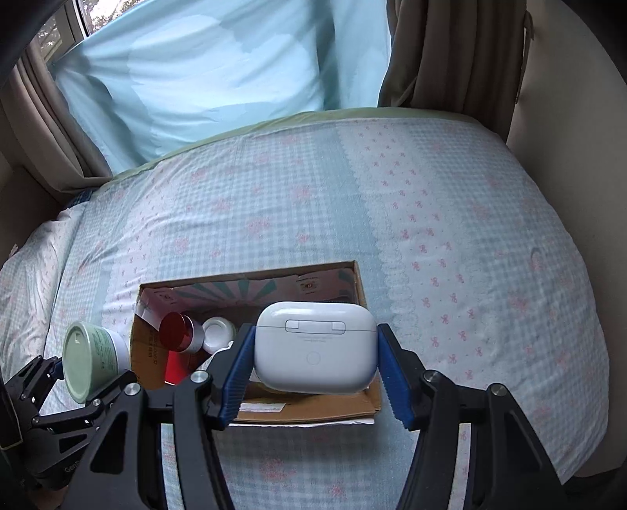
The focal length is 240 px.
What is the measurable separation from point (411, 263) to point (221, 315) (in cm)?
31.1

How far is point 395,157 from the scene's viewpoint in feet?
1.545

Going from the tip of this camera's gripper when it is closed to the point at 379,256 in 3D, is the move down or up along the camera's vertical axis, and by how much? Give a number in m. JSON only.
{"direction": "up", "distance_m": 0.056}

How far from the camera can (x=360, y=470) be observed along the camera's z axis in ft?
0.759

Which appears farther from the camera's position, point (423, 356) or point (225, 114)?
point (225, 114)

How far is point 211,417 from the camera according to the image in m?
0.060

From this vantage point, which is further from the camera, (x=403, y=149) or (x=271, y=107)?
(x=271, y=107)

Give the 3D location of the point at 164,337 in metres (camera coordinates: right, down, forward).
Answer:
(-0.197, 0.092, 0.265)

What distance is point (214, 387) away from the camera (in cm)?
6.9

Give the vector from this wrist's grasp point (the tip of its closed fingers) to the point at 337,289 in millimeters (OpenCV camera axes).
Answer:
(31, -9, 191)

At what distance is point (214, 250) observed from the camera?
420 millimetres

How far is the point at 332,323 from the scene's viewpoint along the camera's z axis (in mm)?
105

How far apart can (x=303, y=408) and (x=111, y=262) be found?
579mm

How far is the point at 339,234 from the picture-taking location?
1.305 ft

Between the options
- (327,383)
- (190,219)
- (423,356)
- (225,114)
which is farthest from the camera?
(225,114)

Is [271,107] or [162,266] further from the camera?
[271,107]

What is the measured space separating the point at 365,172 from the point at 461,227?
221 millimetres

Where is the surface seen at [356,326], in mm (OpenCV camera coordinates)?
(19, 26, 104)

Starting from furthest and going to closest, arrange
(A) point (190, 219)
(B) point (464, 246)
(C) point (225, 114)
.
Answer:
1. (C) point (225, 114)
2. (A) point (190, 219)
3. (B) point (464, 246)

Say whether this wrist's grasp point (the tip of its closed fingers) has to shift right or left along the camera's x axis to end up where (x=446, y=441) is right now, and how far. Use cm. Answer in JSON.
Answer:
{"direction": "right", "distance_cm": 3.4}

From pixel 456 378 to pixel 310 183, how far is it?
0.430 meters

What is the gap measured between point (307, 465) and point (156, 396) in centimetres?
28.7

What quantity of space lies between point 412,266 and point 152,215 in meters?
0.596

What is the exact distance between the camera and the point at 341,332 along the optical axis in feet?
0.339

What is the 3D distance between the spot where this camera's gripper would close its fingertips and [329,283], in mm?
176

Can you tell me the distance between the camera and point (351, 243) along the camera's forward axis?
38.9 centimetres

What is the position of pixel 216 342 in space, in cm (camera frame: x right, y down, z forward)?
(-13.0, 10.0, 29.5)
